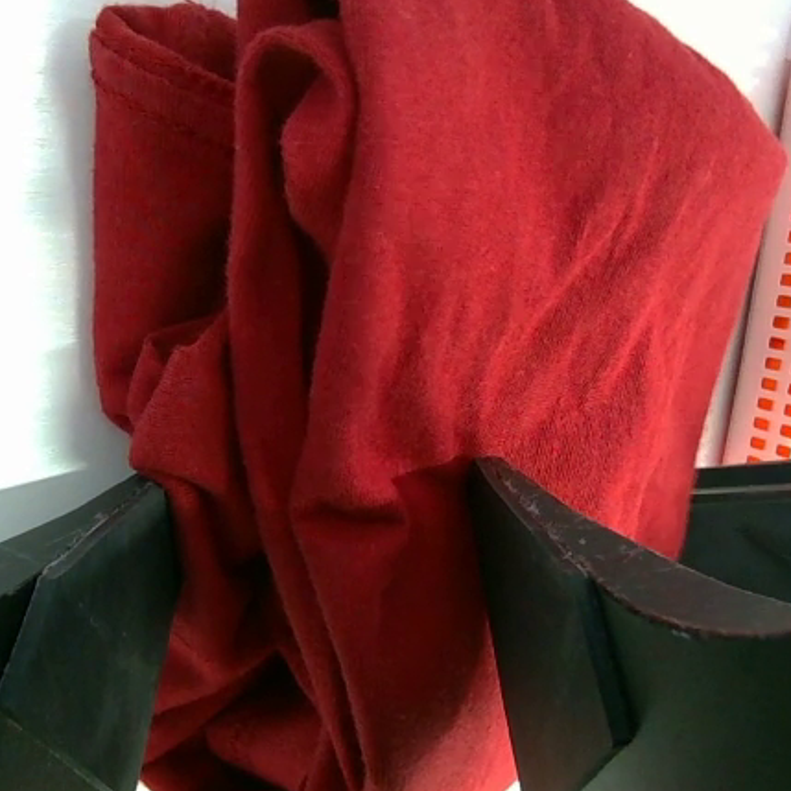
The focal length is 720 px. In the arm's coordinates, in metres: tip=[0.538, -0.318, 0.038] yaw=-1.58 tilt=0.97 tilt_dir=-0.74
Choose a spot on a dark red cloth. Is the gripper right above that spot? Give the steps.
Dark red cloth: pixel (430, 212)
Where the gripper would land: (323, 468)
Gap right in the picture ≈ -0.008 m (measured in the arm's xy plane; from this camera angle, the point appears right of the landing spot)
Gap up in the picture ≈ 0.051 m
Picture right, in the arm's axes = (cos(yaw), sin(yaw)) = (cos(-1.58), sin(-1.58)) = (-0.009, -1.000)
Picture up, in the arm's axes = (-sin(yaw), cos(yaw)) = (1.000, -0.009)
Move = gap right · picture right + gap up · picture up = -0.008 · (-0.009, -1.000) + 0.051 · (1.000, -0.009) = (0.051, 0.008) m
Target = tip + move = (0.538, -0.318) + (0.051, 0.008) = (0.589, -0.310) m
Distance to move = √(0.051² + 0.008²) = 0.052 m
Lined up (within 0.02 m)? 0.052 ≥ 0.02, so no
